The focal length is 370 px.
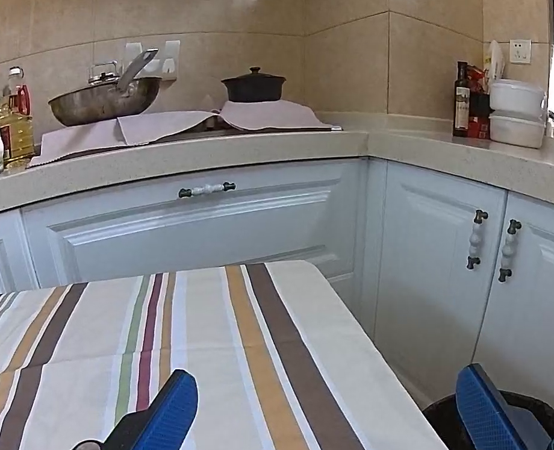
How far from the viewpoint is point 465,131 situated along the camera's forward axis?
97.4 cm

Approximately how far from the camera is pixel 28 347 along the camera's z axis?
35.7 centimetres

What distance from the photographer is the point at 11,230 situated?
588mm

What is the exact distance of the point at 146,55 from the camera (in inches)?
24.29

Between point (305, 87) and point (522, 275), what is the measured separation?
107.8 cm

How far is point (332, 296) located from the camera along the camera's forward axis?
45.7 centimetres

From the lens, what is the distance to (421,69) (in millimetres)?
979

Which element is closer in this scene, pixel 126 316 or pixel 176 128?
pixel 126 316

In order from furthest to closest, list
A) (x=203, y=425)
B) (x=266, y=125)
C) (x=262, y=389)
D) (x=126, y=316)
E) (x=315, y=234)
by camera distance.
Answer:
(x=315, y=234) → (x=266, y=125) → (x=126, y=316) → (x=262, y=389) → (x=203, y=425)

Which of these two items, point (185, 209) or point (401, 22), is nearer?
point (185, 209)

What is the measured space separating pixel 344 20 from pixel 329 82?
0.23 meters

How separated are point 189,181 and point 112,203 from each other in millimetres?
162

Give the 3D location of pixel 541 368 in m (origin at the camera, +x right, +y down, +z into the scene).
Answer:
(0.480, 0.250, 0.508)

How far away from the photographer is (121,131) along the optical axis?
2.503ft

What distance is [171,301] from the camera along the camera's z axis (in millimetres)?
461

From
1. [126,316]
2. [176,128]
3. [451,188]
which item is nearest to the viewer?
[126,316]

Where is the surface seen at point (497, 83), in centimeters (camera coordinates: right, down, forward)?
(61.2, -43.5, 87.7)

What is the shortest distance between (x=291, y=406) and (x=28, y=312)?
413 mm

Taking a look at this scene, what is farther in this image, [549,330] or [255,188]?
[255,188]

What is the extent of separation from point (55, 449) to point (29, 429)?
0.141ft

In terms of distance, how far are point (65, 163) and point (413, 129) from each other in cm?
90.5

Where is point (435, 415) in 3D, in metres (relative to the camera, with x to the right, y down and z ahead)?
(0.232, 0.279, 0.457)

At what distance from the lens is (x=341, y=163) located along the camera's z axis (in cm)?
87.8
